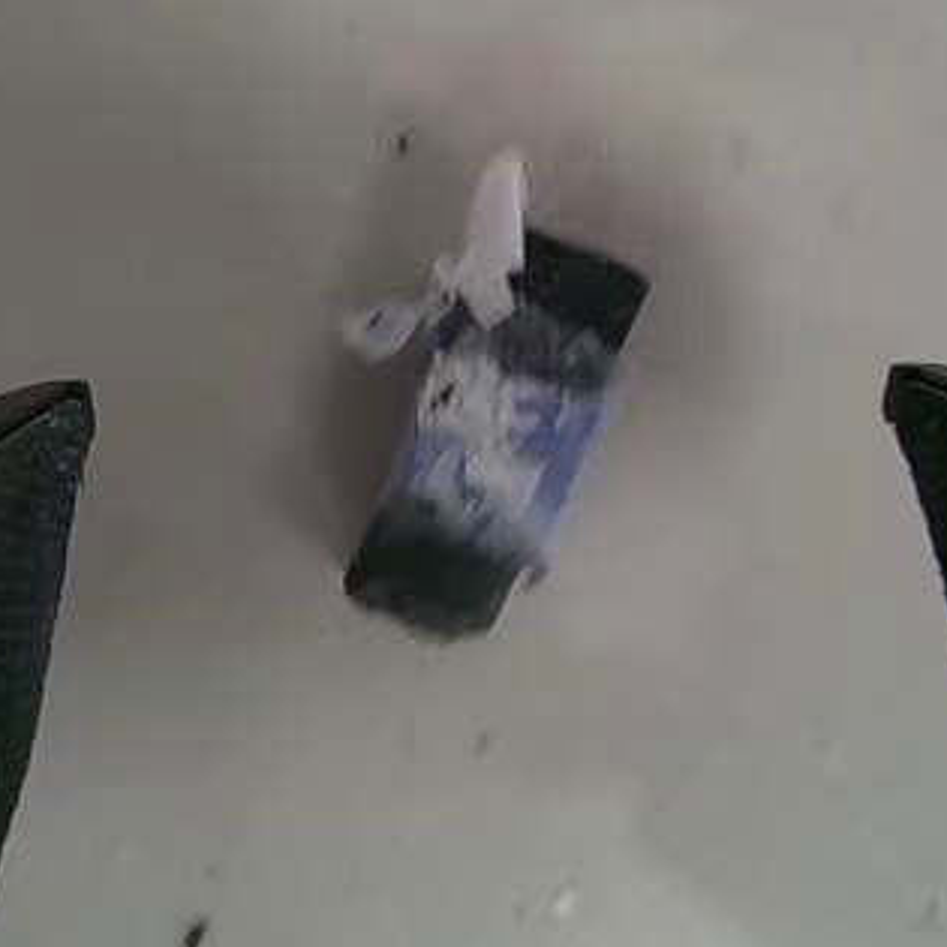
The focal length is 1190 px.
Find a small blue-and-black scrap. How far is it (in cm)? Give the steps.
Location: (488, 398)
Opposite edges: (383, 611), (530, 229)
Apparent span = sqrt((530 - 383)^2 + (611 - 229)^2) = 409 px
Actual span ≈ 3.9 cm
Depth = focal length * actual span / apparent span = 1190 * 3.9 / 409 = 11.3 cm
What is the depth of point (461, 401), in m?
0.111
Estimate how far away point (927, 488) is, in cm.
9.8
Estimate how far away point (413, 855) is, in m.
0.124
